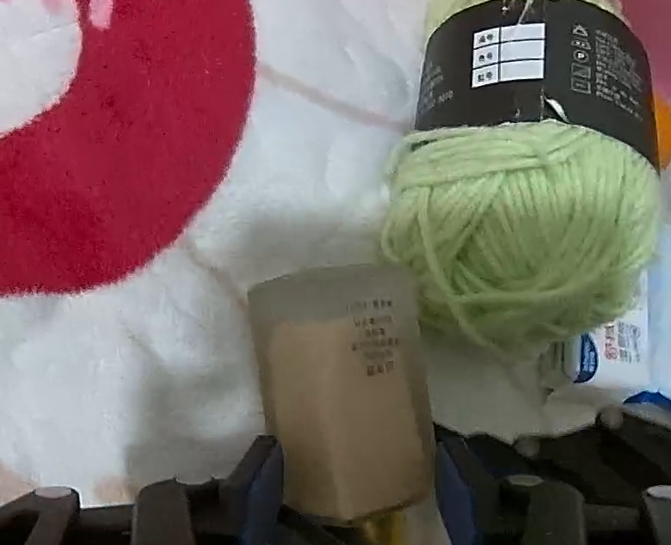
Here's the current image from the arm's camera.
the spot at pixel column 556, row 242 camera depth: 15.2 cm.
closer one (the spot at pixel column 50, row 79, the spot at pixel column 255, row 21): The spot at pixel column 50, row 79.
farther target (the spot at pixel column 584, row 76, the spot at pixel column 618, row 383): The spot at pixel column 618, row 383.
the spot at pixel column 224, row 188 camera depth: 17.2 cm.
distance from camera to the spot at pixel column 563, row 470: 15.7 cm.
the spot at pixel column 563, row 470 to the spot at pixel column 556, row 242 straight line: 6.0 cm.
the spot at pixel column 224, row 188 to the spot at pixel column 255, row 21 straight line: 5.6 cm.
